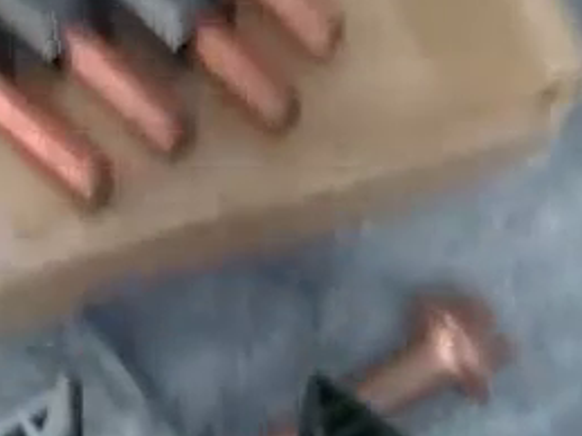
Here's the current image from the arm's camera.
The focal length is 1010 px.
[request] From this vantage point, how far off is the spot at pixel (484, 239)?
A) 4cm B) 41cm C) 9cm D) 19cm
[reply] D) 19cm
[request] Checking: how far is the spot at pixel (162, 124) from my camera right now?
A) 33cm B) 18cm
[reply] B) 18cm
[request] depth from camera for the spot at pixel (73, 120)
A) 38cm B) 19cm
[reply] B) 19cm
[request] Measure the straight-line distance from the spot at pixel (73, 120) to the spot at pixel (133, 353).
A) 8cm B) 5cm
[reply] B) 5cm
